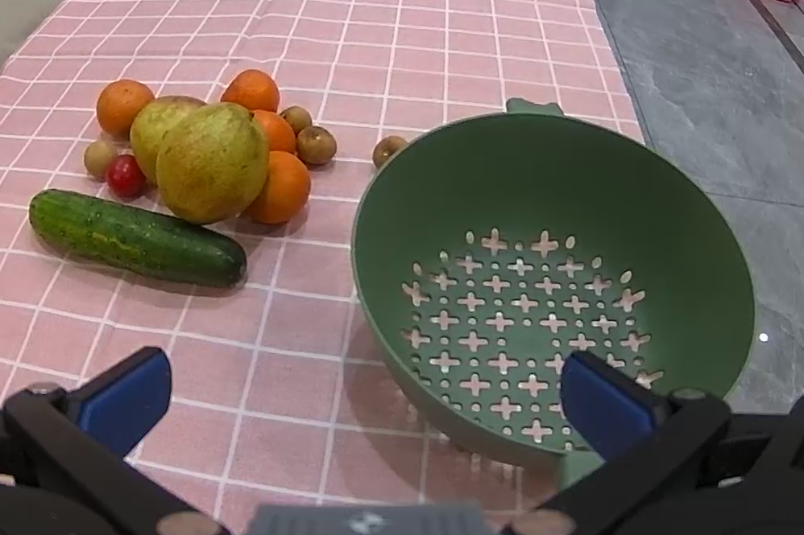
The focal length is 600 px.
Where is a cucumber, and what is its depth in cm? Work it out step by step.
Position in the image: (144, 241)
Opposite edges: (128, 270), (145, 209)
Apparent span = √((145 − 128)² + (270 − 209)²) = 63 px
Actual span ≈ 3.7 cm
Depth = focal length × actual span / apparent span = 600 × 3.7 / 63 = 35.2 cm
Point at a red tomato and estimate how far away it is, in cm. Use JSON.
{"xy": [126, 180], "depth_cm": 38.1}
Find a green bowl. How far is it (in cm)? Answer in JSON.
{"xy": [520, 238], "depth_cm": 36.2}
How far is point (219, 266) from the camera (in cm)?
32.4
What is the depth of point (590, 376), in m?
0.116
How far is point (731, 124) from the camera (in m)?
1.138
